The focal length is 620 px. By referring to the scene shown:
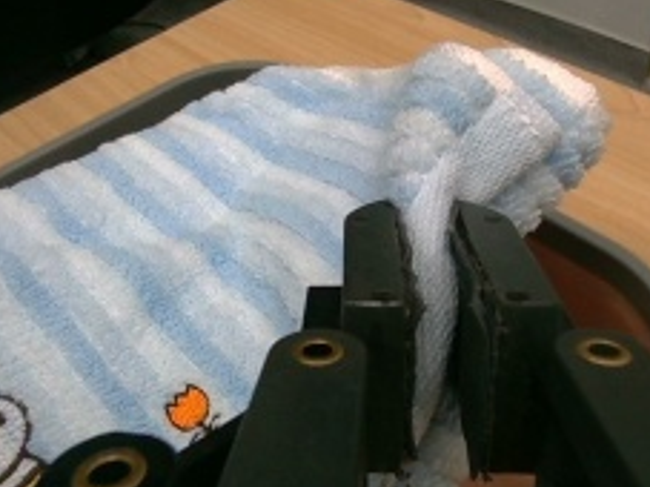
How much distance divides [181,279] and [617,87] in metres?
0.303

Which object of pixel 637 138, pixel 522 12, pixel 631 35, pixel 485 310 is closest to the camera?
pixel 485 310

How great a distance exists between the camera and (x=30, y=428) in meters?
0.105

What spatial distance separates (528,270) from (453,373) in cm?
2.1

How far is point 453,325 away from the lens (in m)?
0.091

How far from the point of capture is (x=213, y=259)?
0.141 metres

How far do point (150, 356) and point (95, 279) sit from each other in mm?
26

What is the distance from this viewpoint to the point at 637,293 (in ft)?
0.502

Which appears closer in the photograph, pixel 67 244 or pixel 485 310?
pixel 485 310

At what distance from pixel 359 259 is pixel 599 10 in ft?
4.527

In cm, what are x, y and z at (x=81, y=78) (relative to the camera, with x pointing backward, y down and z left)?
(-39.9, -10.4, 15.3)

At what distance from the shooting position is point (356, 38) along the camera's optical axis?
0.401 meters

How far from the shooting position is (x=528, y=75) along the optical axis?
0.435 feet

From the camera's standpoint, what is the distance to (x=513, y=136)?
11.8 centimetres

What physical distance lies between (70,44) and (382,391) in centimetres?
138.8

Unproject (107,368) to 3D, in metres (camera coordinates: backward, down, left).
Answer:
(-0.114, 0.022, 0.038)

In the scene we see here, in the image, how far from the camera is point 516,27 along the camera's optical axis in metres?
1.398

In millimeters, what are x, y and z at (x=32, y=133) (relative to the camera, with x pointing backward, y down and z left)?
(-366, -64, 167)

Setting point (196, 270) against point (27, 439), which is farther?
point (196, 270)

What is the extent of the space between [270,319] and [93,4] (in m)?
1.332

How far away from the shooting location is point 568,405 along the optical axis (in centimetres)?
6.3

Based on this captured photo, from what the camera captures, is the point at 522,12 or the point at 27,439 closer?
the point at 27,439

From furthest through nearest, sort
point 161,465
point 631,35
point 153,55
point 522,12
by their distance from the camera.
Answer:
point 522,12 → point 631,35 → point 153,55 → point 161,465
